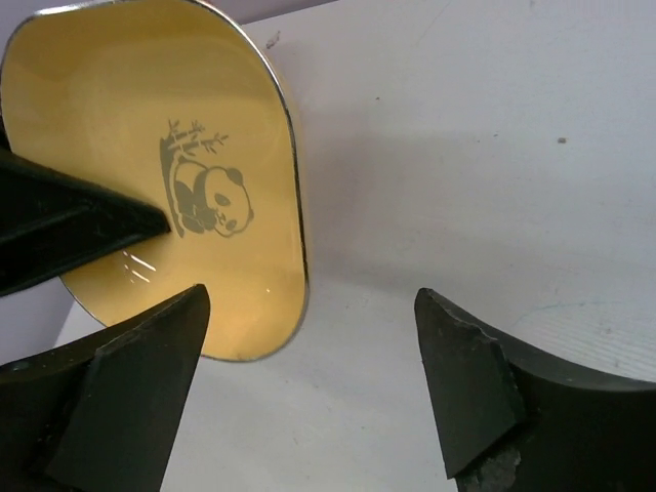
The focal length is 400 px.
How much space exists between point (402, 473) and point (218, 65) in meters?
0.316

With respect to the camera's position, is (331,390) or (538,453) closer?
(538,453)

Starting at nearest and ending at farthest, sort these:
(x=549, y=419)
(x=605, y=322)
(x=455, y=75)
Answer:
(x=549, y=419) < (x=605, y=322) < (x=455, y=75)

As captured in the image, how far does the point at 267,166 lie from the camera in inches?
6.77

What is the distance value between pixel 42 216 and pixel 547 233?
1.087 feet

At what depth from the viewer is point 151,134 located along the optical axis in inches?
7.25

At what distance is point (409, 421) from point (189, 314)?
0.258 metres

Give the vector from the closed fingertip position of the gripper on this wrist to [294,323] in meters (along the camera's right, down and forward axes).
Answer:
(-0.008, 0.013, 0.019)

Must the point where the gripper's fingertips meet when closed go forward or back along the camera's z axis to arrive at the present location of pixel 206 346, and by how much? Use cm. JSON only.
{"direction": "forward", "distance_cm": 3.5}

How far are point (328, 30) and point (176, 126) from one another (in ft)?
1.510

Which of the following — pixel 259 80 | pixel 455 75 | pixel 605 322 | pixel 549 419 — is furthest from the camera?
pixel 455 75

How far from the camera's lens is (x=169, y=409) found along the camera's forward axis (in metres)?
0.115

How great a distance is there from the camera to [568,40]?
0.353 metres

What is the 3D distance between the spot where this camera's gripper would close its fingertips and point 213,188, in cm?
7.5

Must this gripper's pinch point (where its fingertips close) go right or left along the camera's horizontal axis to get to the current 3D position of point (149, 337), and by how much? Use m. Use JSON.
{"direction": "left", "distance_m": 0.039}

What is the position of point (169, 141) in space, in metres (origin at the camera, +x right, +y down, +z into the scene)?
(-0.073, -0.050, 0.182)

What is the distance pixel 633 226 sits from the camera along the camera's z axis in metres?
0.282

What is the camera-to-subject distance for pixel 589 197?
0.304m

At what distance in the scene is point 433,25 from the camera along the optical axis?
449mm

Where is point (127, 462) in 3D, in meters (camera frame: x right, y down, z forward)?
(-0.046, 0.048, 0.090)

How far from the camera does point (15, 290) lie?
182mm

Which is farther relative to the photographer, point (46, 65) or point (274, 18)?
point (274, 18)

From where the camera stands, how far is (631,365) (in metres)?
0.259

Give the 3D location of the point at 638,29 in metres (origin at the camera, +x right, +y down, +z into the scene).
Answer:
(0.251, -0.181, 0.323)

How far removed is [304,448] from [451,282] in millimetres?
205

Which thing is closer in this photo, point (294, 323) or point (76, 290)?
point (294, 323)

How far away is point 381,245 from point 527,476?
32.7 centimetres
